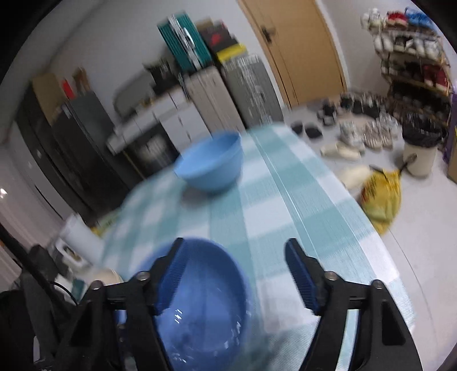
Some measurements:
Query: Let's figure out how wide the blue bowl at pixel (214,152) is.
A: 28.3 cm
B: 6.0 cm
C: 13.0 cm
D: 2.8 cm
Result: C
